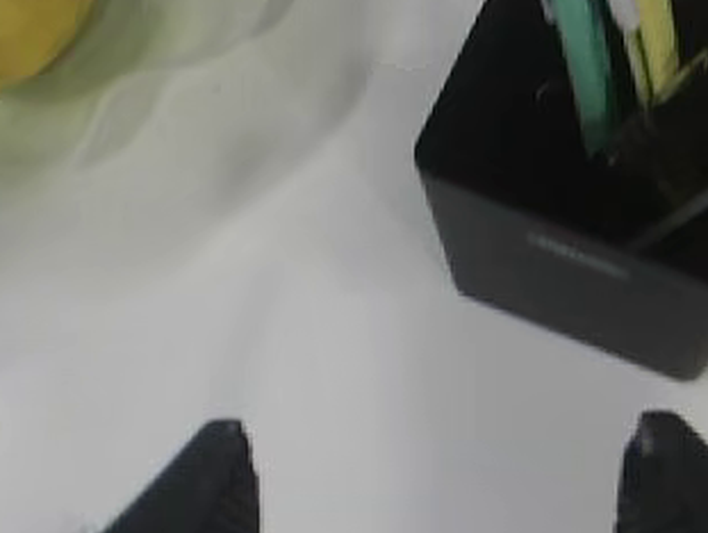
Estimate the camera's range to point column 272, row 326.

The depth is 32.6 centimetres.

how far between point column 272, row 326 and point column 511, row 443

I get 7.6 centimetres.

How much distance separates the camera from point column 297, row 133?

Depth: 34.1 centimetres.

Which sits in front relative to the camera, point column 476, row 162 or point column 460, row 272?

Point column 476, row 162 is closer.

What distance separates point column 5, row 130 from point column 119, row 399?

Roughly 9.5 centimetres.

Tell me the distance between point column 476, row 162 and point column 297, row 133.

They're about 10.3 centimetres apart.

